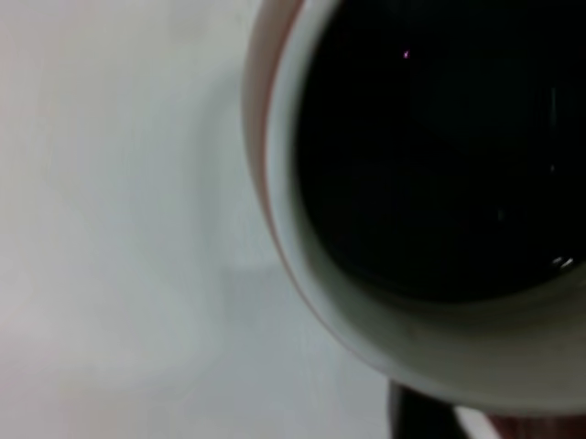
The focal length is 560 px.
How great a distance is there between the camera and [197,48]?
0.538 feet

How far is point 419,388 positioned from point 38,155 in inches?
5.25

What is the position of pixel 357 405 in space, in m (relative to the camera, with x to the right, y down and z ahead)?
(0.025, 0.066, 0.205)

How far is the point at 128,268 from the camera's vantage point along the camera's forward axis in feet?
0.607

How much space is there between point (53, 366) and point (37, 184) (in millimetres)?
66

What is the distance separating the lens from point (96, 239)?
0.182 meters

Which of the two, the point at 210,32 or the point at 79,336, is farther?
the point at 79,336

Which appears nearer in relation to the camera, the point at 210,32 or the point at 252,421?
the point at 210,32

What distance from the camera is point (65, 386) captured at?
0.199 meters

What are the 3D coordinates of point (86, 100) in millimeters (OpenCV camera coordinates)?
(-60, -37, 168)

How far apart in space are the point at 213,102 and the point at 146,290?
0.220 ft

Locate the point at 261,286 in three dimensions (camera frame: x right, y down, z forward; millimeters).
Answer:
(-9, 21, 189)

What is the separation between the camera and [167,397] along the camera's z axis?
201 mm

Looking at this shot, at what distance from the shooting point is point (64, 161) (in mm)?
173

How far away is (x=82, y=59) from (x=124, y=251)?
61mm

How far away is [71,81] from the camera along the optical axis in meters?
0.166

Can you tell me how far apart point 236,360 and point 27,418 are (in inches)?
3.10

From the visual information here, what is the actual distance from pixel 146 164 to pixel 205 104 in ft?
0.087

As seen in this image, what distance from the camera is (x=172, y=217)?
180 millimetres

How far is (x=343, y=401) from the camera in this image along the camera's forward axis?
0.204m
